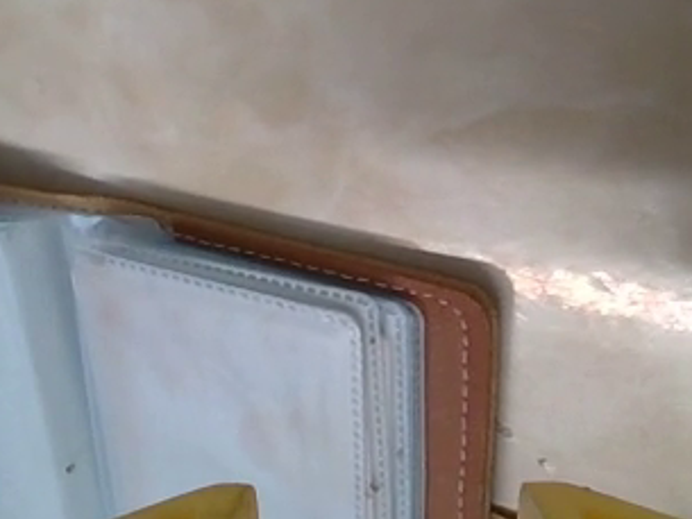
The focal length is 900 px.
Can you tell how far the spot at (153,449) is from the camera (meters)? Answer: 0.168 metres.
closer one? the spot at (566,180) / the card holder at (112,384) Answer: The spot at (566,180).
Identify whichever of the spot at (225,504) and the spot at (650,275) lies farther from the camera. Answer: The spot at (650,275).
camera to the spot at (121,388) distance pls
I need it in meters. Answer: 0.164 metres.
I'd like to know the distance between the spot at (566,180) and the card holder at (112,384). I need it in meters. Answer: 0.092 metres.
